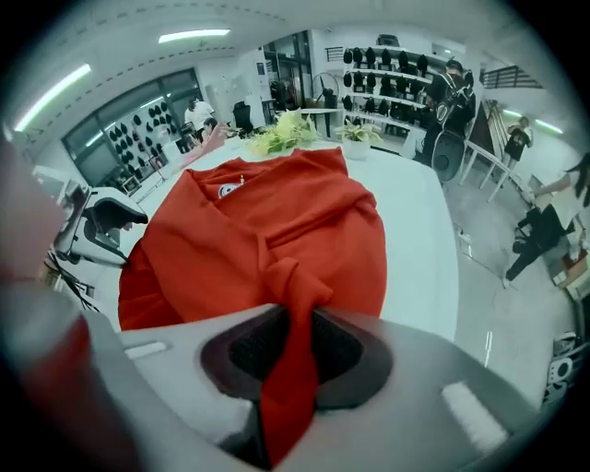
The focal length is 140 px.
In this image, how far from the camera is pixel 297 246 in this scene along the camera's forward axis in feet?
0.488

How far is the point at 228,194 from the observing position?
213 millimetres

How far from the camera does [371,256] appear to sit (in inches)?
4.83

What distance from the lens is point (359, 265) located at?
11.9 cm

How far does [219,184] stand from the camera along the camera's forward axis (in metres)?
0.244

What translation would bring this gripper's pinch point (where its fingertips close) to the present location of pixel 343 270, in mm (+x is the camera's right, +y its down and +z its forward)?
(51, -22, 13)

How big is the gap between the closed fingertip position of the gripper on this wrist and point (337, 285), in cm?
5.1

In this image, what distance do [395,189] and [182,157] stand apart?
13.331 ft

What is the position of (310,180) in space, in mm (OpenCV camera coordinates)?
(24, -84, 198)

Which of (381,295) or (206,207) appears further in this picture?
(206,207)

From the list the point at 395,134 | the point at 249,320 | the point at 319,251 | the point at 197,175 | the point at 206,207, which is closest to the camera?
the point at 249,320

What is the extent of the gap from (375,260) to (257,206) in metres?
0.163

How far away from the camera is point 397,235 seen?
157 millimetres

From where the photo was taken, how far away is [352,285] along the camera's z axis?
0.122 meters

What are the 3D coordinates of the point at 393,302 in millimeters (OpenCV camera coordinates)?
(96, 64, 111)

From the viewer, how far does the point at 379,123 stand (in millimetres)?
2523

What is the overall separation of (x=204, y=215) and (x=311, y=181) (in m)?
0.155

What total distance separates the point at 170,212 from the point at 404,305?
33.5 cm

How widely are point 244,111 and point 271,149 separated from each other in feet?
12.472

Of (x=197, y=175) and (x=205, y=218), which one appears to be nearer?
(x=205, y=218)

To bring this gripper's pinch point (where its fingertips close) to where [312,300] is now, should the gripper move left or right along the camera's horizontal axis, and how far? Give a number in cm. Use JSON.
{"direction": "right", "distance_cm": 2.1}

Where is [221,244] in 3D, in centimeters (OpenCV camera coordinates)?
(-7.8, 0.9, 14.0)

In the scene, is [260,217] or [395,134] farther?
[395,134]

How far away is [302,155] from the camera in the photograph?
0.677 ft

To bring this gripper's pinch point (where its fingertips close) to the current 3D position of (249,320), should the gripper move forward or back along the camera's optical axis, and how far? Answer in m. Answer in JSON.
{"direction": "back", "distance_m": 0.032}

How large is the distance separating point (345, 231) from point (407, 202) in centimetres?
15.3

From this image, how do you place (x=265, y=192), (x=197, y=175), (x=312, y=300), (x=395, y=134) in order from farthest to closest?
(x=395, y=134), (x=197, y=175), (x=265, y=192), (x=312, y=300)
